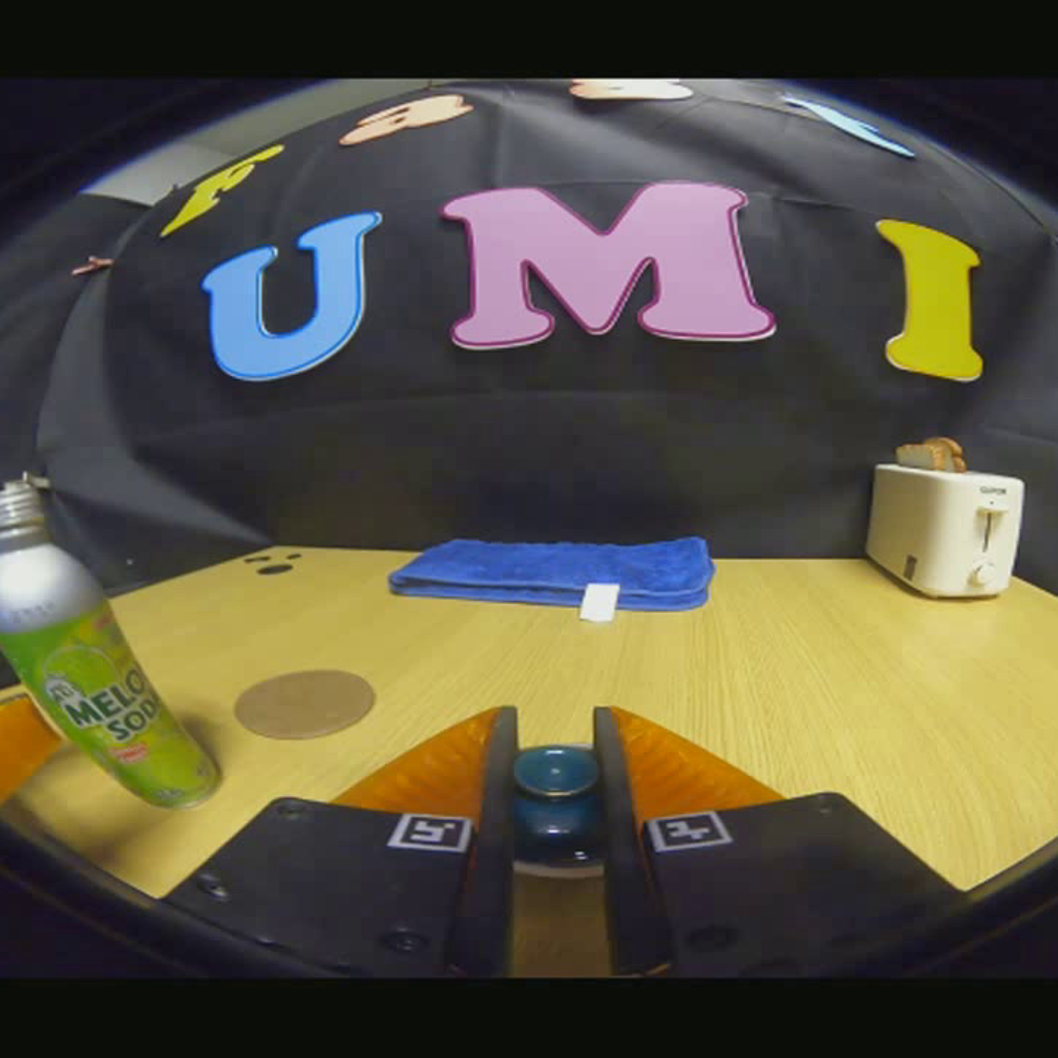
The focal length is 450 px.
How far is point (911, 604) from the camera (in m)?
0.352
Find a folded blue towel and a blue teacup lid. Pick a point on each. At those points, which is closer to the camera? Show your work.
Folded blue towel: pixel (557, 570), depth ~ 48.2 cm
Blue teacup lid: pixel (553, 772), depth ~ 10.7 cm
Depths: 10.7 < 48.2
Answer: blue teacup lid
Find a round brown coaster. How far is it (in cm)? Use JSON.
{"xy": [304, 701], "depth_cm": 24.8}
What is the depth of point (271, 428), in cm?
53.0
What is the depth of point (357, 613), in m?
0.404
